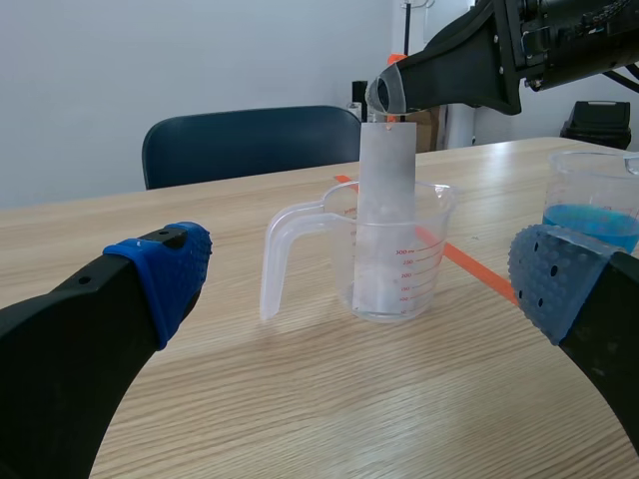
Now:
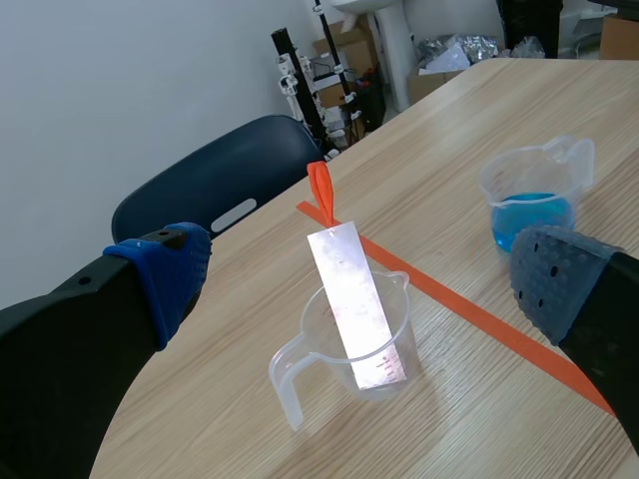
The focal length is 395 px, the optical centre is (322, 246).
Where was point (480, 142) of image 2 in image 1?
[537, 181]
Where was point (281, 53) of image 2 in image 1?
[354, 99]
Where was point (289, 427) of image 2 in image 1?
[257, 320]
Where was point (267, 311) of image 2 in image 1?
hidden
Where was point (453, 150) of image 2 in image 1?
[507, 179]
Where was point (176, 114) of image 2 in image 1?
[242, 103]
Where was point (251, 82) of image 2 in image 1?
hidden
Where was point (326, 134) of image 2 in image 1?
hidden
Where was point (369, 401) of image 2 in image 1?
[361, 323]
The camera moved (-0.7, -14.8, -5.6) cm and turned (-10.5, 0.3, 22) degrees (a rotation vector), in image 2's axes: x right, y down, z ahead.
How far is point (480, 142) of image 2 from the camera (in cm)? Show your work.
Same point in image 1: (537, 181)
Lens distortion: small
Without the rotation = (537, 181) rotated by (10.5, -0.3, -22) degrees = (492, 23)
Parallax in y = 23 - 142 = -119 px
Pixels from centre = 23 - 246 = -223 px
Depth = (focal length × move down - pixels from centre × move ahead) / parallax = (395 × (-14.8) - (-223) × (-5.6)) / (-119) = (-5846 - 1248.8) / (-119) = -7094.8 / (-119) = 59.6 cm
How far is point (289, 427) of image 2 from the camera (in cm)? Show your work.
Same point in image 1: (257, 320)
Lens distortion: small
Without the rotation = (257, 320) rotated by (10.5, -0.3, -22) degrees = (275, 267)
Parallax in y = 267 - 427 = -160 px
Pixels from centre = 267 - 246 = 21 px
Depth = (focal length × move down - pixels from centre × move ahead) / parallax = (395 × (-14.8) - 21 × (-5.6)) / (-160) = (-5846 - (-117.6)) / (-160) = -5728.4 / (-160) = 35.8 cm
